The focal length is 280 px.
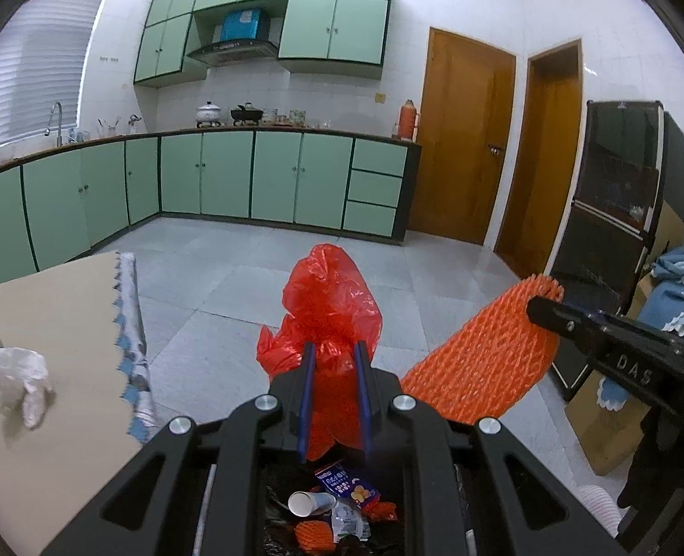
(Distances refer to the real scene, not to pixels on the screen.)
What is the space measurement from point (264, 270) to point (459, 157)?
2019 millimetres

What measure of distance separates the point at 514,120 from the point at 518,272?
1.468 metres

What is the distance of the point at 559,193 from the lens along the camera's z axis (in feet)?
5.362

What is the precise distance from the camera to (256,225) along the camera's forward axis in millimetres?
2164

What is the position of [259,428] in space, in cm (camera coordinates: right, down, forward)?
(-2.3, 4.3, 6.9)

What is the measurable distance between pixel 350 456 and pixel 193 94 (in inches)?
125.32

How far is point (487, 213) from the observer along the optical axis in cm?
248.8

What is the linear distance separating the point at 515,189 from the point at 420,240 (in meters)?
1.104

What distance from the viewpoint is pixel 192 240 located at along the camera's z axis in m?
1.768

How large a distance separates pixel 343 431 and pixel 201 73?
3.080m

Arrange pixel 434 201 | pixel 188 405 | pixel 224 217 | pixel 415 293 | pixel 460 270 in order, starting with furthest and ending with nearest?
1. pixel 434 201
2. pixel 224 217
3. pixel 460 270
4. pixel 415 293
5. pixel 188 405

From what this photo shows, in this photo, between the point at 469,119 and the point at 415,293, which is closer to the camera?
the point at 415,293

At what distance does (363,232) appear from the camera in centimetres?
210.8

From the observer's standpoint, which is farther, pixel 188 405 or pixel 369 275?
pixel 369 275

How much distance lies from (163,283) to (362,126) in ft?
6.657

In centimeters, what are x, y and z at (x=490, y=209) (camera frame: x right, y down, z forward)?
(148.5, -68.4, 246.9)

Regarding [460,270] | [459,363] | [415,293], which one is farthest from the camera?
[460,270]

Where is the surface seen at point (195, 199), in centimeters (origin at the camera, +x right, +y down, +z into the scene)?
(-123.8, -67.2, 208.1)

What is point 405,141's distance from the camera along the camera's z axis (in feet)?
5.885

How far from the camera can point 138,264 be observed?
1373mm

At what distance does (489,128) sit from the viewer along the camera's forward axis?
6.953 feet

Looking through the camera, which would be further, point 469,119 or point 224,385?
point 469,119

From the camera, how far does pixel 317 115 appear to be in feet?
7.272
